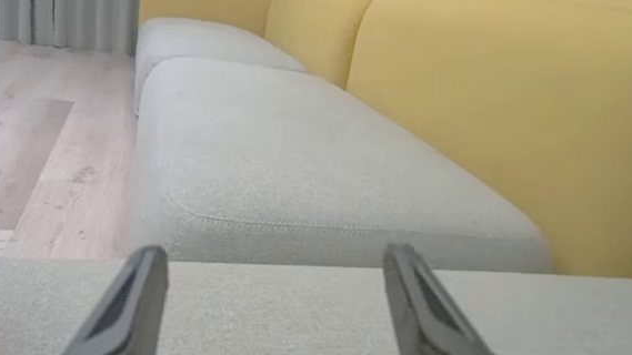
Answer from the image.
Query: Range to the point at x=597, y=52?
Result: Approximately 84.3 cm.
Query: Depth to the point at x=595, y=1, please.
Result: Maybe 91.2 cm.
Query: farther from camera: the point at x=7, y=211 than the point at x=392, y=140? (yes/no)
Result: Yes
